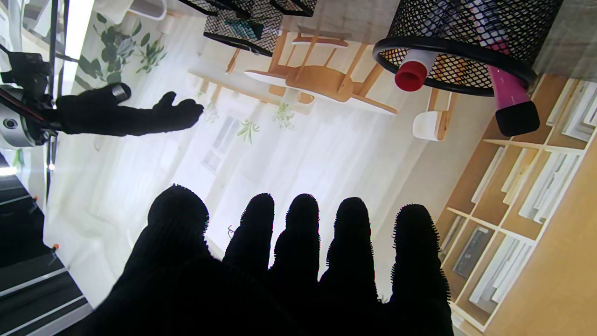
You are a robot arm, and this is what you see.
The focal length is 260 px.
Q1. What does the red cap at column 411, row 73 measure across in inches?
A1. 0.5 inches

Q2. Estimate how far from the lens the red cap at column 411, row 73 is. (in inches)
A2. 5.0 inches

